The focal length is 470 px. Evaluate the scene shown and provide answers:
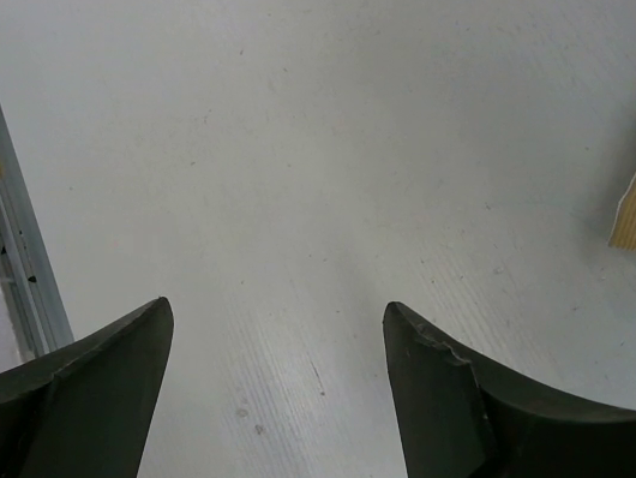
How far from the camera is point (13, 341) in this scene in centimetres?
33.6

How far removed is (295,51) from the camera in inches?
13.47

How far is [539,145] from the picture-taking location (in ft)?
0.98

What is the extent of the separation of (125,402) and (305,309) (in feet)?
0.67

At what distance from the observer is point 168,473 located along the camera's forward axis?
0.988 feet

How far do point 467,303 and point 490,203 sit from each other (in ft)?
0.21

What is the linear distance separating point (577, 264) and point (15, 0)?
488 millimetres

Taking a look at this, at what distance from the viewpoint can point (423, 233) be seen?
0.30m

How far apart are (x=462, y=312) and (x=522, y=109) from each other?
134mm

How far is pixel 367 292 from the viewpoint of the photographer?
30.1 cm

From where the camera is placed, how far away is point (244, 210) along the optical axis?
0.33m

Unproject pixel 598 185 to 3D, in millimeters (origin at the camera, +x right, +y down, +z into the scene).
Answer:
(168, -32, 288)

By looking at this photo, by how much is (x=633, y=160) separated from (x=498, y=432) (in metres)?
0.28

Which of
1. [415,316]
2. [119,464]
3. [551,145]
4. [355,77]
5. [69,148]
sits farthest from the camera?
[69,148]

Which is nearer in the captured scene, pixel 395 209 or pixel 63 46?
pixel 395 209

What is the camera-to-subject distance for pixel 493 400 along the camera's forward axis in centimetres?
7.5

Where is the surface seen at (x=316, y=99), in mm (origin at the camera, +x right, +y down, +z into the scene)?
(-1, -97, 332)

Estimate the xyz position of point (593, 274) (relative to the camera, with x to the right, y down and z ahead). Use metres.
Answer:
(0.161, 0.021, 0.280)

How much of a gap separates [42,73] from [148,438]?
0.30 metres

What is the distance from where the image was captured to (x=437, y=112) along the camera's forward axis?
315 millimetres

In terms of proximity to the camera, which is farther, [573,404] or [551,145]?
[551,145]

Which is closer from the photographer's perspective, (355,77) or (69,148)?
(355,77)

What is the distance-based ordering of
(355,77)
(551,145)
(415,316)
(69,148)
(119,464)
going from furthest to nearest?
(69,148)
(355,77)
(551,145)
(415,316)
(119,464)
